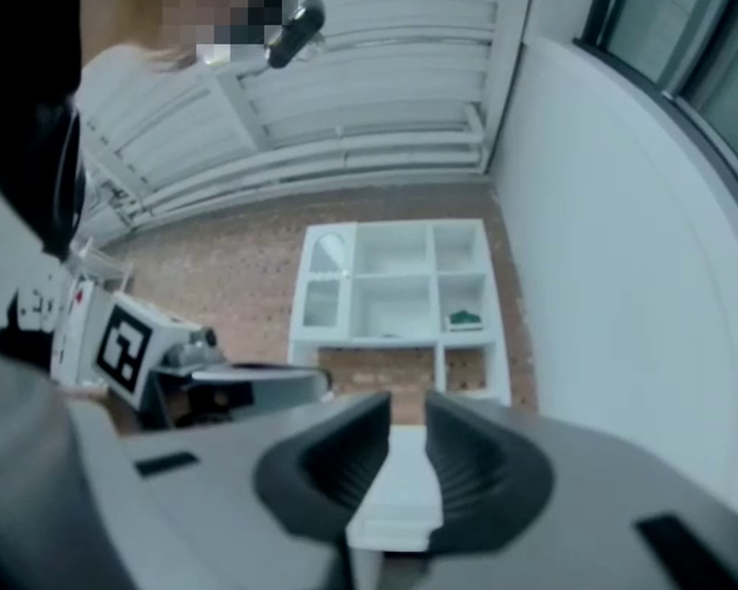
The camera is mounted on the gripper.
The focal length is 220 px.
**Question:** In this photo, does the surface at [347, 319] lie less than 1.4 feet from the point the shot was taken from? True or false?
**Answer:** false

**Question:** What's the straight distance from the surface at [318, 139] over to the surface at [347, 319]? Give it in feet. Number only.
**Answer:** 5.2

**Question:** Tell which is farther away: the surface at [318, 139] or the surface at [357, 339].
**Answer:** surface at [318, 139]

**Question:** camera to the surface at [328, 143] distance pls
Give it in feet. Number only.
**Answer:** 4.3

